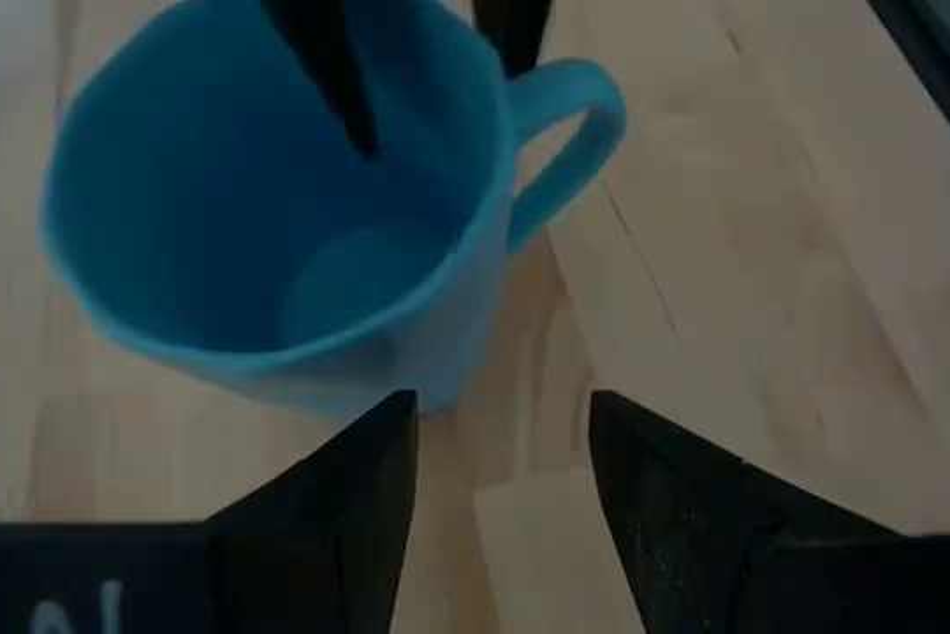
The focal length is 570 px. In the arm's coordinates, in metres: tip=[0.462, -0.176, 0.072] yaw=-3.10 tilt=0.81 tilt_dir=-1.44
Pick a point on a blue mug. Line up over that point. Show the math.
Blue mug: pixel (287, 263)
Going straight down, the gripper lands at: (516, 486)
Offset right in the image ≈ -0.066 m
Offset up in the image ≈ 0.059 m
Image right, in the arm's axes = (cos(yaw), sin(yaw)) = (cos(-3.10), sin(-3.10)) = (-0.999, -0.042)
Image up, in the arm's axes = (-sin(yaw), cos(yaw)) = (0.042, -0.999)
Move = offset right × image right + offset up × image up = -0.066 × (-0.999, -0.042) + 0.059 × (0.042, -0.999) = (0.068, -0.056) m
New position = tip + move = (0.462, -0.176) + (0.068, -0.056) = (0.530, -0.232) m
Length of the move = √(0.068² + (-0.056)²) = 0.088 m
Already lined up (within 0.02 m)? 0.088 ≥ 0.02, so no
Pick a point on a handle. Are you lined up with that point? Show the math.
Handle: pixel (569, 87)
Going straight down, the gripper lands at: (516, 486)
Offset right in the image ≈ 0.014 m
Offset up in the image ≈ 0.065 m
Image right, in the arm's axes = (cos(yaw), sin(yaw)) = (cos(-3.10), sin(-3.10)) = (-0.999, -0.042)
Image up, in the arm's axes = (-sin(yaw), cos(yaw)) = (0.042, -0.999)
Move = offset right × image right + offset up × image up = 0.014 × (-0.999, -0.042) + 0.065 × (0.042, -0.999) = (-0.011, -0.066) m
New position = tip + move = (0.462, -0.176) + (-0.011, -0.066) = (0.451, -0.242) m
Length of the move = √((-0.011)² + (-0.066)²) = 0.067 m
Lined up (within 0.02 m)? 0.067 ≥ 0.02, so no
